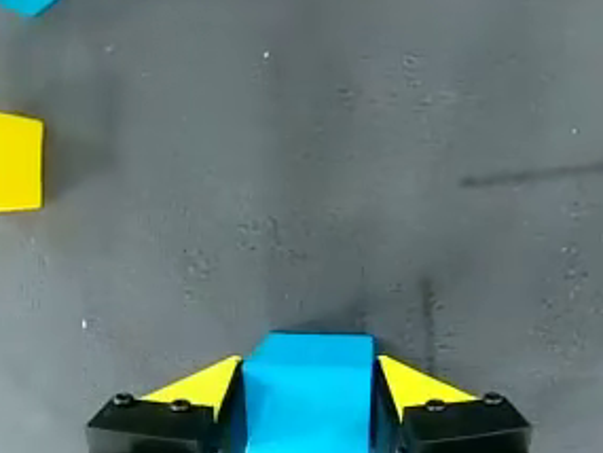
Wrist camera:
Input: Say which is more distant from the camera: the blue cube located at (307, 420) or the surface at (369, 331).
Options: the surface at (369, 331) | the blue cube located at (307, 420)
Output: the surface at (369, 331)
Input: distance from camera to the surface at (250, 335)?
Options: 19.8 centimetres | 30.5 centimetres | 12.8 centimetres
Output: 12.8 centimetres
Input: How far back from the lens is the surface at (587, 451)?
Options: 16.4 centimetres | 11.5 centimetres
Output: 11.5 centimetres
Input: Report the depth value at the surface at (502, 28).
Options: 97.6 centimetres | 46.9 centimetres | 22.5 centimetres | 10.8 centimetres
Output: 10.8 centimetres
